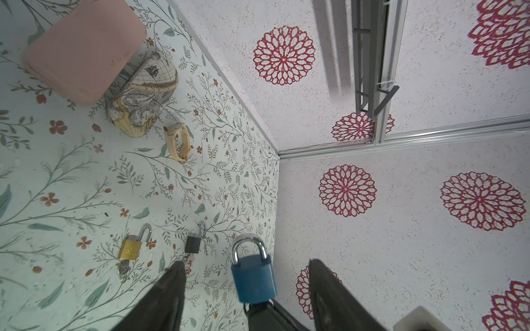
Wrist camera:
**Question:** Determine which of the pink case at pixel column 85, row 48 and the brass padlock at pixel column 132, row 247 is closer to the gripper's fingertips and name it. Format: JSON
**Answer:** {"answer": "brass padlock"}

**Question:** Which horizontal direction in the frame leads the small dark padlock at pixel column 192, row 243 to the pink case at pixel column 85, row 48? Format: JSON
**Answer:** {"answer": "left"}

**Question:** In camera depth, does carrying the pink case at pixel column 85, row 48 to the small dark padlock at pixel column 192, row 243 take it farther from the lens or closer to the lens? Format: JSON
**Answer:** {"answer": "farther"}

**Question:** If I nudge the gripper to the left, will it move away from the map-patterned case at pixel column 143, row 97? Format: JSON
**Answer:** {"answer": false}

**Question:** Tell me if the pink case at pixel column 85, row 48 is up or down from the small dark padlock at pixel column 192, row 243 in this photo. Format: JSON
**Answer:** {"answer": "up"}

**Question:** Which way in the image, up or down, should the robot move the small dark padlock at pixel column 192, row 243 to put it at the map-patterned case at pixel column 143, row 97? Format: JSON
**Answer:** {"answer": "up"}

